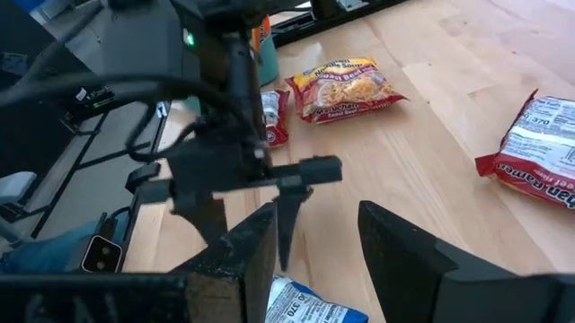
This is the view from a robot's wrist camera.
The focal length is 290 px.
- the point at column 60, row 186/the point at column 345, row 145 farther from lens: point at column 60, row 186
- distance from camera to the point at column 197, row 170 (meters): 0.21
- the point at column 382, row 238 distance from lens (meters): 0.08
- more distant of the point at column 494, row 80 / the point at column 376, row 50: point at column 376, row 50
